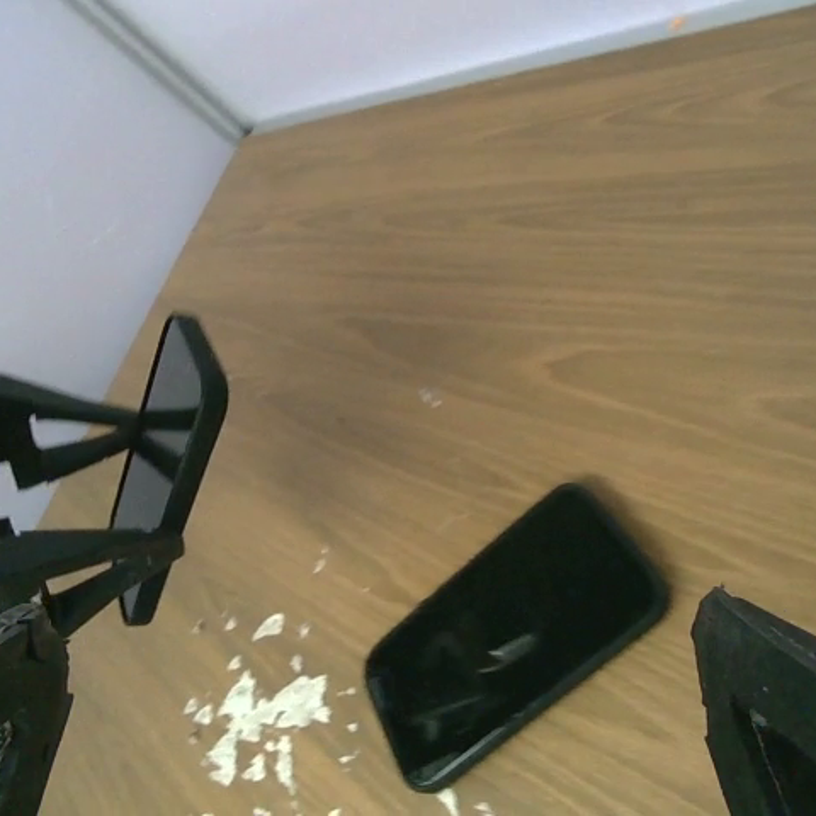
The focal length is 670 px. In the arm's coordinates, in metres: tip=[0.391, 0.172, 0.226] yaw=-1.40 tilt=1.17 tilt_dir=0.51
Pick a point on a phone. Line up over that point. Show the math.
Phone: pixel (563, 590)
Going straight down, the gripper lands at: (755, 762)
Error right in the image ≈ -0.057 m
Error up in the image ≈ 0.072 m
Image right, in the arm's axes = (cos(yaw), sin(yaw)) = (cos(-1.40), sin(-1.40)) = (0.170, -0.985)
Image up, in the arm's axes = (-sin(yaw), cos(yaw)) = (0.985, 0.170)
Move = error right × image right + error up × image up = -0.057 × (0.170, -0.985) + 0.072 × (0.985, 0.170) = (0.061, 0.068) m
New position = tip + move = (0.391, 0.172) + (0.061, 0.068) = (0.452, 0.240) m
Length of the move = √(0.061² + 0.068²) = 0.091 m
Lined up to begin with (within 0.02 m)? 0.091 ≥ 0.02, so no
